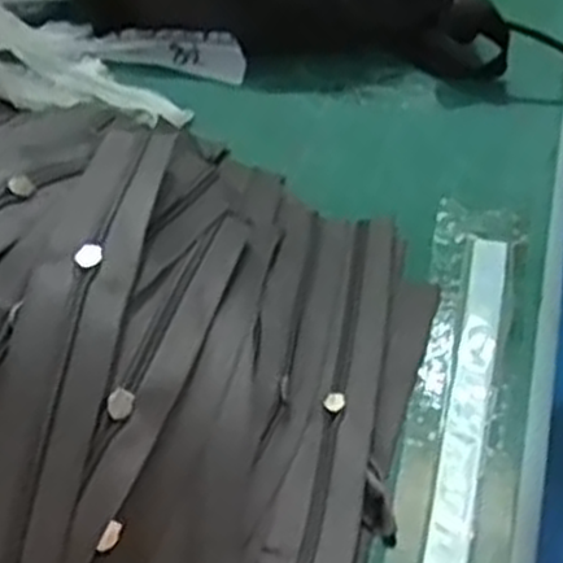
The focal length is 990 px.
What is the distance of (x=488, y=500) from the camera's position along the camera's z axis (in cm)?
45.5

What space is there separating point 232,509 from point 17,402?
102mm

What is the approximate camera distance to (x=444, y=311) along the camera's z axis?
0.539 meters

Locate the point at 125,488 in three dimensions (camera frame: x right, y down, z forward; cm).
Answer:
(-6.1, 8.1, 39.7)

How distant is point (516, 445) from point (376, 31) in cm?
33.9

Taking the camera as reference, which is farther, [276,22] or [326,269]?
[276,22]

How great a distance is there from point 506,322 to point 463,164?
0.423 ft

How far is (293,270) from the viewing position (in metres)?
0.541

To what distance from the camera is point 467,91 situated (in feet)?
2.201

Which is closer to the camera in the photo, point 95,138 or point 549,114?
point 95,138

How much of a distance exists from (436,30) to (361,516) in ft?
1.220

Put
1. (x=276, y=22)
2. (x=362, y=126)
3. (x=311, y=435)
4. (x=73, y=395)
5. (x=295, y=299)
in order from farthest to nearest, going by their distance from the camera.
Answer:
1. (x=276, y=22)
2. (x=362, y=126)
3. (x=295, y=299)
4. (x=311, y=435)
5. (x=73, y=395)

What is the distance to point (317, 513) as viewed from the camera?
445 millimetres

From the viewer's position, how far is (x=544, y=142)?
62.8 cm

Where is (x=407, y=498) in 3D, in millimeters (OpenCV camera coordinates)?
(58, 100, 456)

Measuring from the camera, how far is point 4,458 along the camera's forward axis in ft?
1.286

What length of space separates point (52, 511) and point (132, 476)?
3.3cm

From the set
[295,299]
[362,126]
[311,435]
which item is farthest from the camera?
[362,126]

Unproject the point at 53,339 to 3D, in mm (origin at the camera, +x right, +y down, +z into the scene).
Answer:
(-90, 23, 401)

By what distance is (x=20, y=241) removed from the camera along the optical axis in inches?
16.68

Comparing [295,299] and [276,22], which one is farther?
[276,22]

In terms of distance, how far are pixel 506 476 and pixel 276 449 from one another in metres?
0.109

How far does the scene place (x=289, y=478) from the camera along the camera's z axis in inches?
17.87
